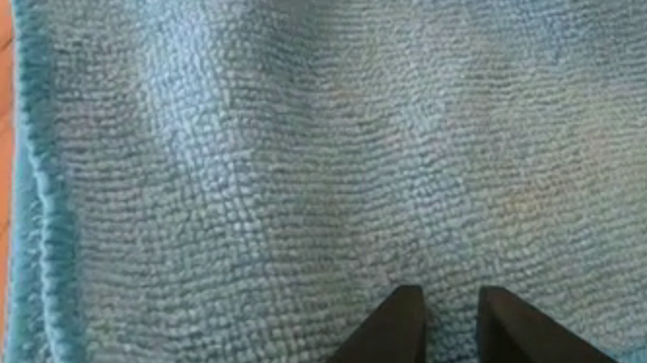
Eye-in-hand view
measured distance the surface at x=67, y=26 to the surface at x=127, y=92:
2.1 cm
closer: the surface at x=67, y=26 or the surface at x=51, y=206:
The surface at x=51, y=206
the surface at x=210, y=200 ↔ the surface at x=129, y=327 distance:
2.6 cm
Euclidean distance the surface at x=51, y=206 to the surface at x=626, y=334:
10.9 cm
the surface at x=626, y=334 distance from lens:
11.5 cm
camera proximity the surface at x=418, y=350 vs the surface at x=210, y=200:
The surface at x=418, y=350
distance from camera to the surface at x=129, y=327:
11.1 cm
